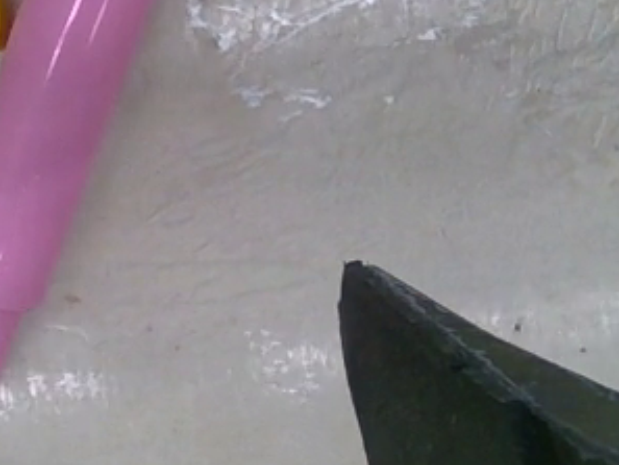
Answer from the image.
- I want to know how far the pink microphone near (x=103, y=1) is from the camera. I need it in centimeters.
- 21.8 centimeters
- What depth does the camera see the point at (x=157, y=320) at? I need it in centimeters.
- 27.4 centimeters
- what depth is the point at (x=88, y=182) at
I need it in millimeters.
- 260 millimeters
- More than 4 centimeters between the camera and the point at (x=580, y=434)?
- yes
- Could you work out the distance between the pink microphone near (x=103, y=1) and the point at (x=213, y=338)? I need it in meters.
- 0.111 meters
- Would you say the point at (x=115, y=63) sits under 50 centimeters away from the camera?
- yes
